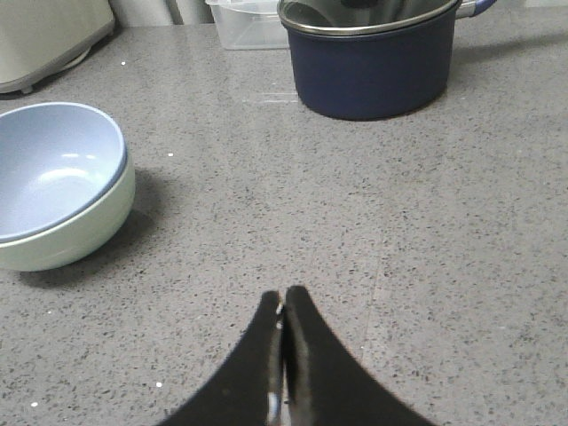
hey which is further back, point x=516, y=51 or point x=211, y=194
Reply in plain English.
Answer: Seen from the camera, of point x=516, y=51 and point x=211, y=194 the further one is point x=516, y=51.
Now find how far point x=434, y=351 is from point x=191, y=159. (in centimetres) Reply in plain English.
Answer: Taking depth into account, point x=191, y=159 and point x=434, y=351 are 27.4 cm apart.
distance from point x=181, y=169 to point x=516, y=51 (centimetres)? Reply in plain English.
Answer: From point x=181, y=169 to point x=516, y=51 it is 37.9 cm.
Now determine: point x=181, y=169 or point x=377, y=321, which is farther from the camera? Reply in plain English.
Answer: Of point x=181, y=169 and point x=377, y=321, the one with the larger depth is point x=181, y=169.
